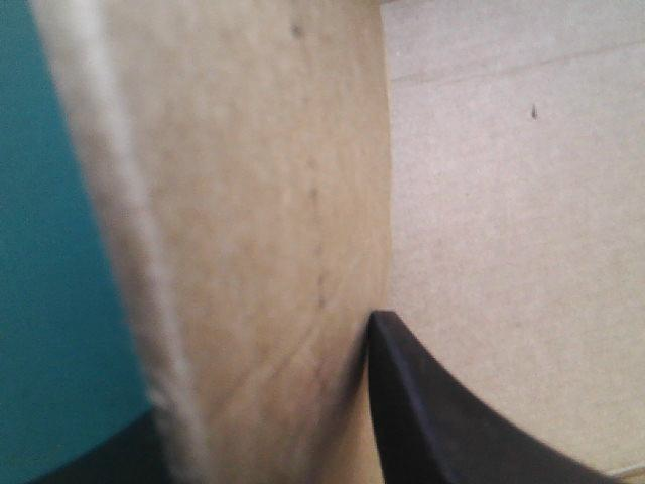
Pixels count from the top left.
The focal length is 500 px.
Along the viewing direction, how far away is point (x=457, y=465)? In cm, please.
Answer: Around 6 cm.
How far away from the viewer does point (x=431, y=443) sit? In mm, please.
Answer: I'd say 67 mm.
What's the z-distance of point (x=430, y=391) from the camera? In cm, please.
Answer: It's 8 cm away.
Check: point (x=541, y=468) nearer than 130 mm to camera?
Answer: yes
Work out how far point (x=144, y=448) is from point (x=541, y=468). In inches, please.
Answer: I'd say 2 in.
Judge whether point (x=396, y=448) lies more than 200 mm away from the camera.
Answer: no
